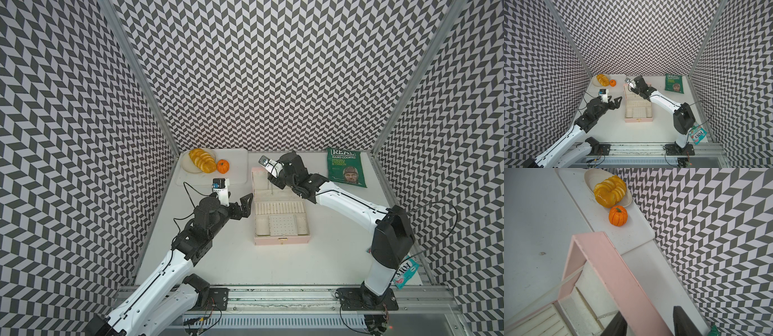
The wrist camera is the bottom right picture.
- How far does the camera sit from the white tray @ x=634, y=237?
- 429 millimetres
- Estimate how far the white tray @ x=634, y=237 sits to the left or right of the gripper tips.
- 44 millimetres left
